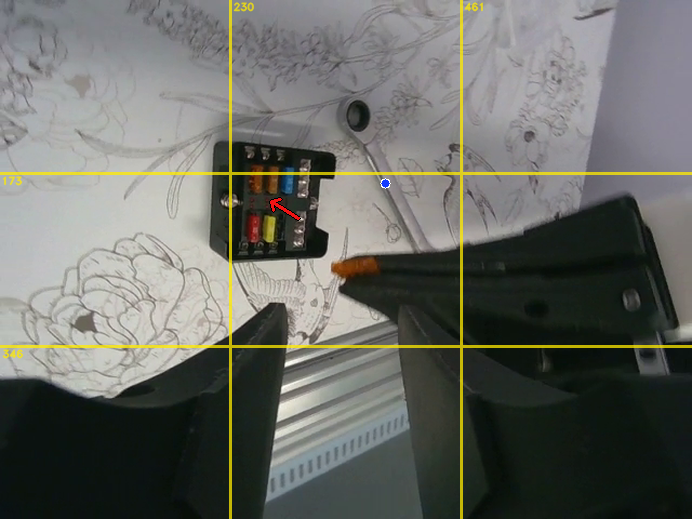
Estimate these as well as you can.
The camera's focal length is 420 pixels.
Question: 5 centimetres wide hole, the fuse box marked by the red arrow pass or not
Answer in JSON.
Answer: {"result": false}

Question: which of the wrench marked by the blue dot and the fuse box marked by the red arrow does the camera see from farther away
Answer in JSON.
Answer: {"result": "wrench"}

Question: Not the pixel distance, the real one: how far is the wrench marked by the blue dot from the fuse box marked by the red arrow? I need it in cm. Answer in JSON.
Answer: {"result_cm": 13.1}

